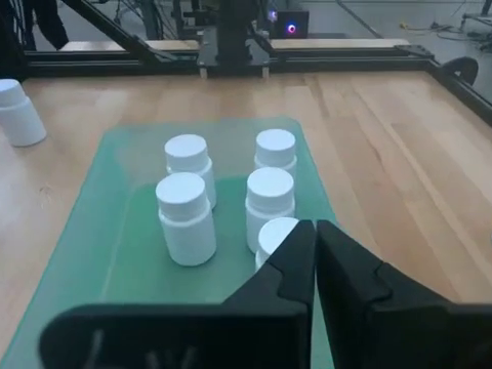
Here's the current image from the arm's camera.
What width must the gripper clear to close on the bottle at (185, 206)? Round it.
4 cm.
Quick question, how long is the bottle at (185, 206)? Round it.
8 cm.
